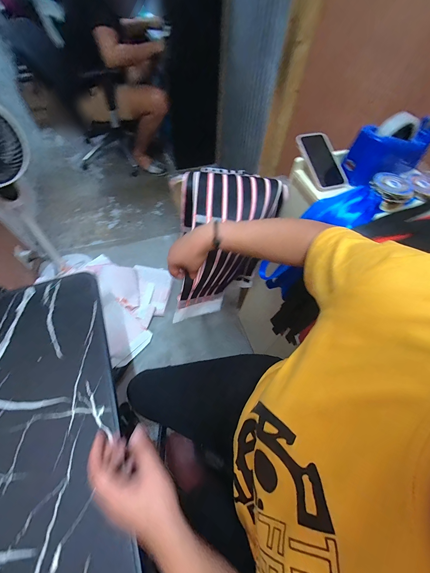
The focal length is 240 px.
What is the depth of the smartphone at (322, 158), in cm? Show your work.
Opposite edges: (309, 133), (334, 189)
Actual size across the view: about 14.5 cm
Apparent size = sqrt((334 - 309)^2 + (189 - 133)^2) = 61 px
Depth = focal length * actual size / apparent size = 240 * 14.5 / 61 = 57.0 cm
